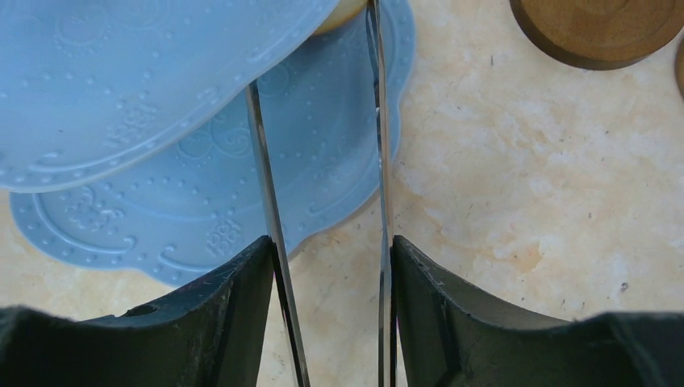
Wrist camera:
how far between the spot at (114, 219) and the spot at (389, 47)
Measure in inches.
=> 7.6
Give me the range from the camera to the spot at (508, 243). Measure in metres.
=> 0.205
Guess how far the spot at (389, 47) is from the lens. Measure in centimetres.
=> 21.1
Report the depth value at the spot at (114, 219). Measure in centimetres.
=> 20.3
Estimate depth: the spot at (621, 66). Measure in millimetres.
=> 219
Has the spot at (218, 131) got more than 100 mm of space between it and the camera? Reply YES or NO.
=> YES
